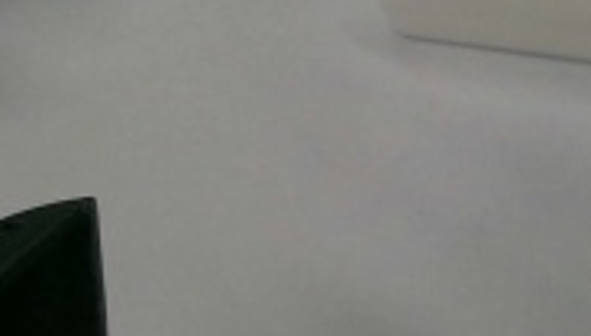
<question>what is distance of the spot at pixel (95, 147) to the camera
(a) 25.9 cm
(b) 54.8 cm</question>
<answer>a</answer>
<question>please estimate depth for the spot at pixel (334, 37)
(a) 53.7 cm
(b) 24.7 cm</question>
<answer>b</answer>
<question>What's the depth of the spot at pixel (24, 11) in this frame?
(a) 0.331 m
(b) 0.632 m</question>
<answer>a</answer>
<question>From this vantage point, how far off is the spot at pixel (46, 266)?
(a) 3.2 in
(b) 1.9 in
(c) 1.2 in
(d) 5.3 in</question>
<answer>a</answer>
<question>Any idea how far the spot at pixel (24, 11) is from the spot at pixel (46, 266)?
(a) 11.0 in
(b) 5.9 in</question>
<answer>a</answer>
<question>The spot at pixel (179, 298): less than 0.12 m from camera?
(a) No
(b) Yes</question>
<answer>a</answer>
